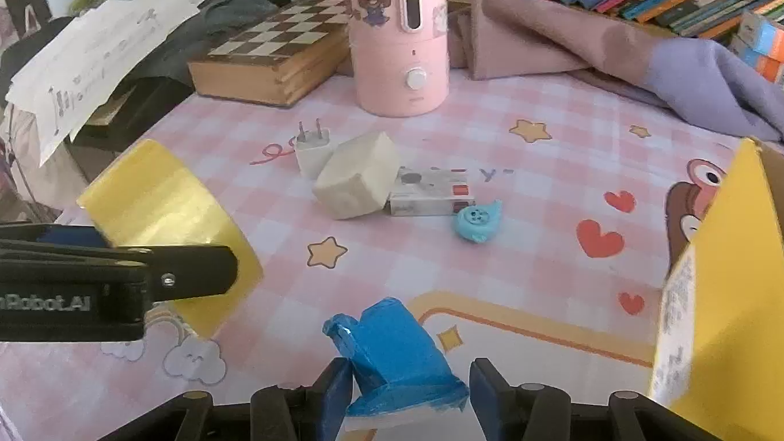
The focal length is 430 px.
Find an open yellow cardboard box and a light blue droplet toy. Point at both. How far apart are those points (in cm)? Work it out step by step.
Open yellow cardboard box: at (727, 285), depth ≈ 14.0 cm
Light blue droplet toy: at (476, 223), depth ≈ 26.3 cm
Gap across the image ≈ 9.4 cm
Depth gap = 26.3 - 14.0 = 12.3 cm
Distance = √(gap across the image² + depth gap²) = √(9.4² + 12.3²) = 15.5 cm
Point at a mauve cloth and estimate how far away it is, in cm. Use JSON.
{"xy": [681, 73], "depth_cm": 33.6}
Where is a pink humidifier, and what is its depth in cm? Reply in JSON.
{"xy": [399, 15], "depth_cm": 28.9}
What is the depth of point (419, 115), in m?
0.37
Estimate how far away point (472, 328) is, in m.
0.23
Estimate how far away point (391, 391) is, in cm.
13.0
